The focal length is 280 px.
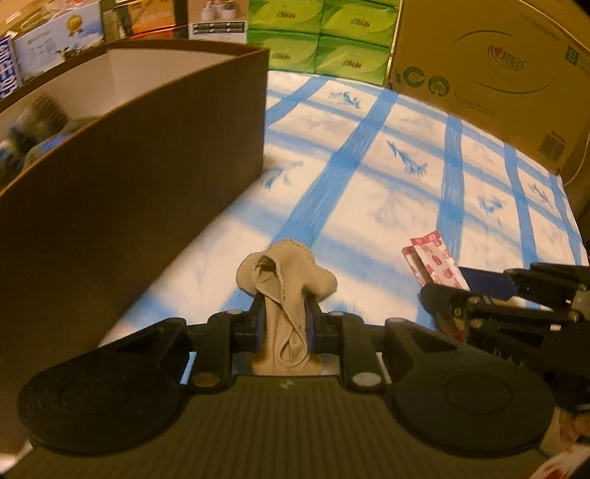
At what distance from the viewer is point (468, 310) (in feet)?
0.36

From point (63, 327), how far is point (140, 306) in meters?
0.06

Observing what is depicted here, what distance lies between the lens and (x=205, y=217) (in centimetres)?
19.7

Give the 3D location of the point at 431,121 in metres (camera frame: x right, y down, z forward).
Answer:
(0.229, -0.178, 0.363)

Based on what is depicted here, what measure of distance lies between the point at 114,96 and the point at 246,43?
0.872ft

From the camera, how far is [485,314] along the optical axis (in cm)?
10.2

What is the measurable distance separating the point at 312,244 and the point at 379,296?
2.47 inches

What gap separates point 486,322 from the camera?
0.10m

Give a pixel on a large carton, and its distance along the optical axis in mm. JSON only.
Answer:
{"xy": [487, 74], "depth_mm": 311}

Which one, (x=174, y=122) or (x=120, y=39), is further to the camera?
(x=120, y=39)

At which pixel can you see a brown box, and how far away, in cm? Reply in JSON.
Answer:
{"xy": [129, 177], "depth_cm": 11.7}

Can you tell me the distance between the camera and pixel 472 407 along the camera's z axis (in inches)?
1.62

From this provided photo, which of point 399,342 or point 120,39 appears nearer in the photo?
point 399,342

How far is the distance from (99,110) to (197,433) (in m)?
0.38

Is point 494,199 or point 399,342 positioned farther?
point 494,199

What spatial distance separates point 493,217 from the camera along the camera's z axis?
24.2 centimetres

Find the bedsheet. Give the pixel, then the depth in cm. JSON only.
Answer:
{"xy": [387, 177], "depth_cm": 26.2}

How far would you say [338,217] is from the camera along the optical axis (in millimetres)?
222

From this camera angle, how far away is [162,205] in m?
0.15

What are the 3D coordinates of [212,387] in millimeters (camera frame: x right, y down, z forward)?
(-18, 37, 57)
